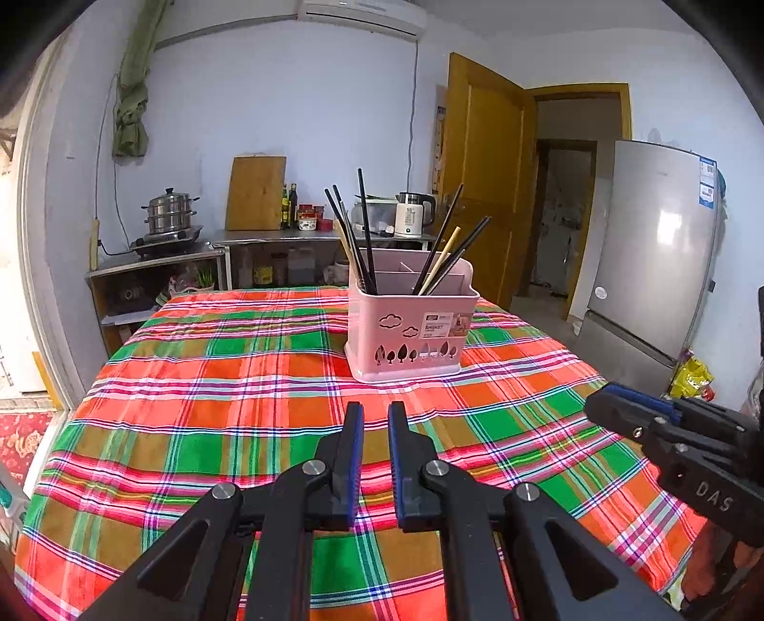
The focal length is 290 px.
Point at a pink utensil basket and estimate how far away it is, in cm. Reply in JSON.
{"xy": [401, 335], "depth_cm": 33.4}
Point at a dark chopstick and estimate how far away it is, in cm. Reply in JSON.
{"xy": [428, 263], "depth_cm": 32.7}
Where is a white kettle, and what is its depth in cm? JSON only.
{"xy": [415, 212], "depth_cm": 140.8}
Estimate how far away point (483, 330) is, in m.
0.490
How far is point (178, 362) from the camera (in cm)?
32.5
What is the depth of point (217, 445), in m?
0.227
